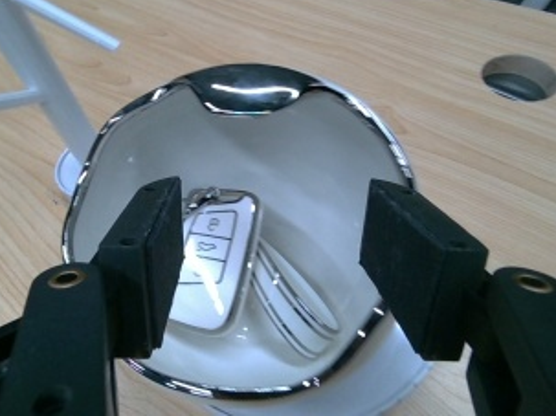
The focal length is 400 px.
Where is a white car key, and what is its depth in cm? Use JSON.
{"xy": [221, 220], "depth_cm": 18.4}
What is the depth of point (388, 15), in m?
0.335
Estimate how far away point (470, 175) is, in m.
0.243
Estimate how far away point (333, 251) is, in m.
0.179
